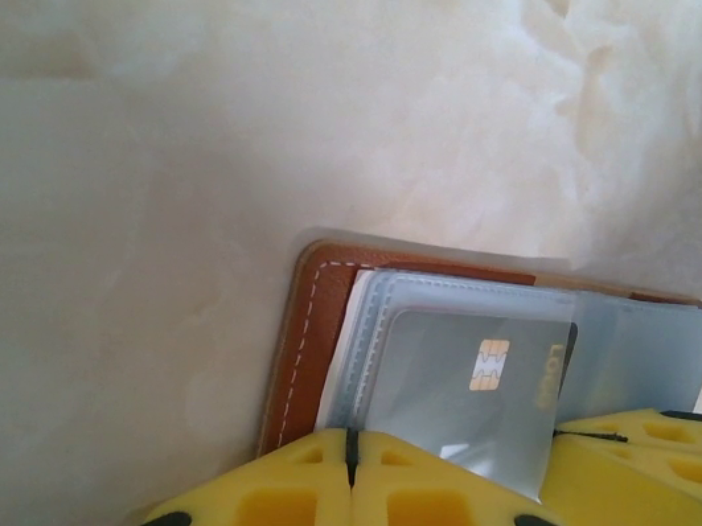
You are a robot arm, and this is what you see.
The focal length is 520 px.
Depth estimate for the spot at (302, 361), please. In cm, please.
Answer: 8.6 centimetres, roughly.
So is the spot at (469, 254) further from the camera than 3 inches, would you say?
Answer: Yes
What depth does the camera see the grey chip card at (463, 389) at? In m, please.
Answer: Its depth is about 0.106 metres.
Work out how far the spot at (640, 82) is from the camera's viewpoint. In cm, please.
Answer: The camera is 12.0 centimetres from the spot at (640, 82).
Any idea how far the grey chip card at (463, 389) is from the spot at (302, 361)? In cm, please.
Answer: About 3.8 centimetres apart.
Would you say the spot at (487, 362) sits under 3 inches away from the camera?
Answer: No
